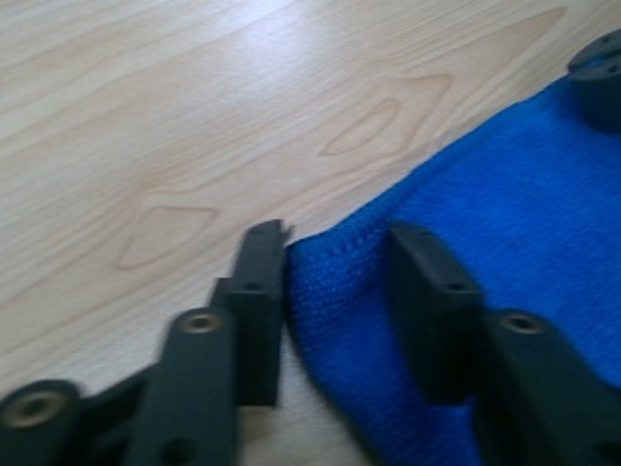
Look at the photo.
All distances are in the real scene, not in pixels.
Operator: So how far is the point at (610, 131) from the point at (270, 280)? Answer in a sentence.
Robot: The point at (610, 131) and the point at (270, 280) are 115 mm apart.
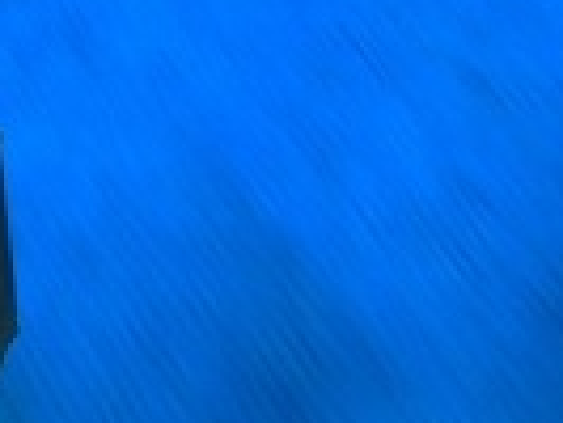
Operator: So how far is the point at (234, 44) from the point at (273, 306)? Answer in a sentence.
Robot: The point at (234, 44) and the point at (273, 306) are 46 mm apart.
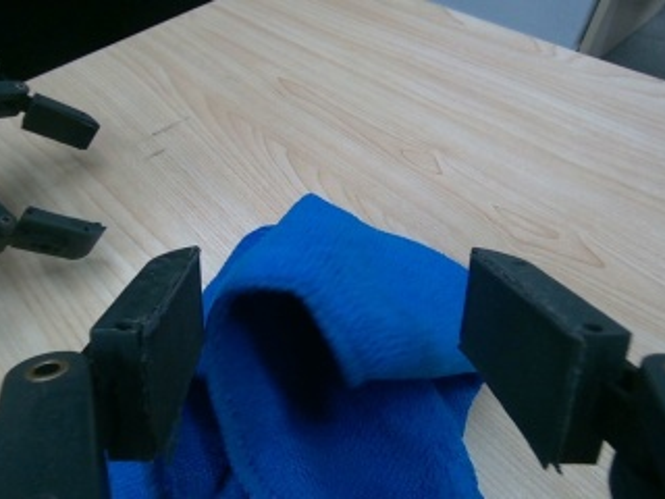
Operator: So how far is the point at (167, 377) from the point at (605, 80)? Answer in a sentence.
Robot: The point at (167, 377) and the point at (605, 80) are 380 mm apart.
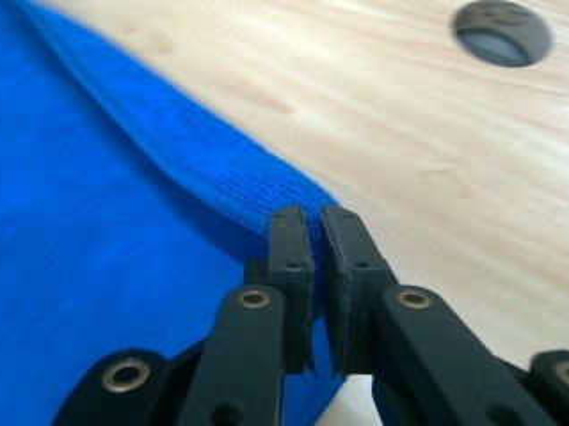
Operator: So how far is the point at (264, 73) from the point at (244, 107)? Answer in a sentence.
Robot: The point at (264, 73) and the point at (244, 107) are 22 mm apart.
